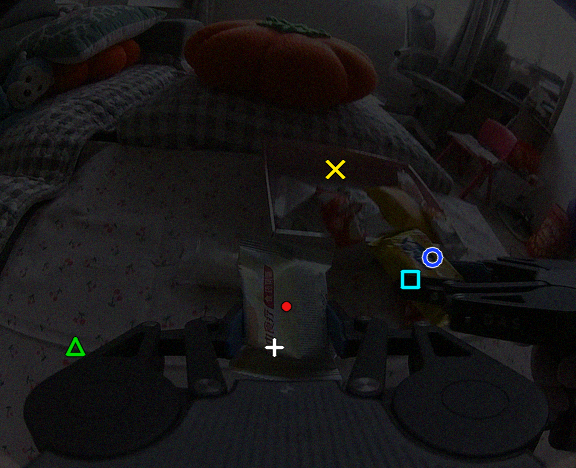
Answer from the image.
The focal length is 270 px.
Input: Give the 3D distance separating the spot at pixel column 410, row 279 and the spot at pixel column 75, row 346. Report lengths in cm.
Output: about 26.7 cm
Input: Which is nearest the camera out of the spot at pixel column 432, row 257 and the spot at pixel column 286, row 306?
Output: the spot at pixel column 286, row 306
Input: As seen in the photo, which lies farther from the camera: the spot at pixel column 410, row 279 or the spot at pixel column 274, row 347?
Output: the spot at pixel column 410, row 279
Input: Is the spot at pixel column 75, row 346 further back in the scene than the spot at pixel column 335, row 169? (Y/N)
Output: N
